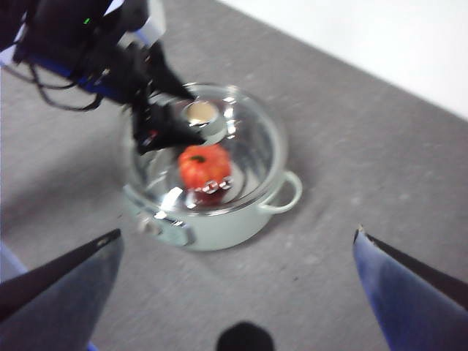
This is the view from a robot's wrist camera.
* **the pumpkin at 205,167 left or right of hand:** left
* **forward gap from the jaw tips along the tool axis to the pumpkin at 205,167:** 34 centimetres
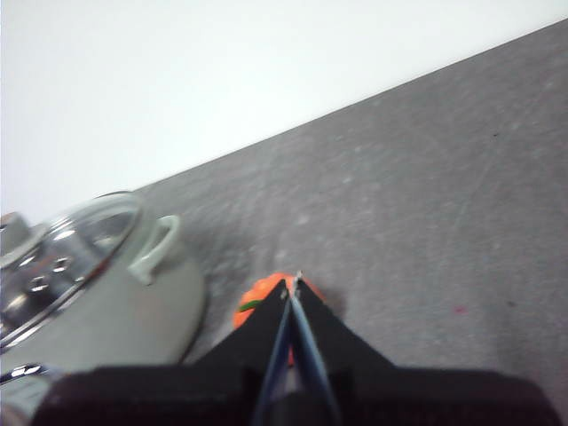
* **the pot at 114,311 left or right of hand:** left
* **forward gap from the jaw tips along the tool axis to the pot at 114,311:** 17 centimetres
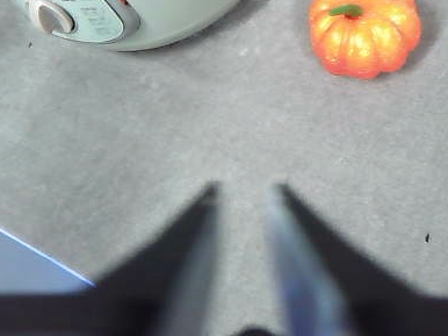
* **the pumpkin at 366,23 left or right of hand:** right
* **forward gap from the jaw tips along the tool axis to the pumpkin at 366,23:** 24 centimetres
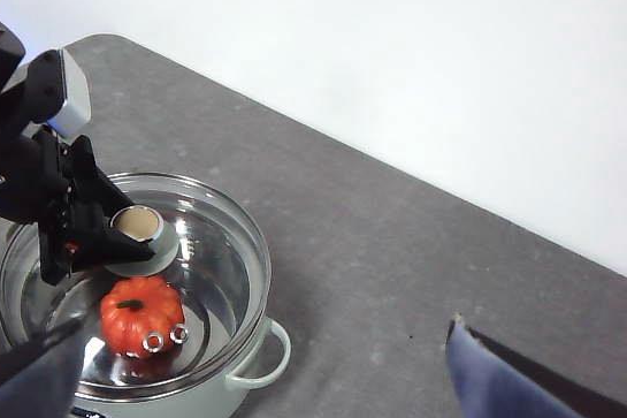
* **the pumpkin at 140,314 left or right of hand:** left
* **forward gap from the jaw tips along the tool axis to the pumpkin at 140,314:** 31 centimetres
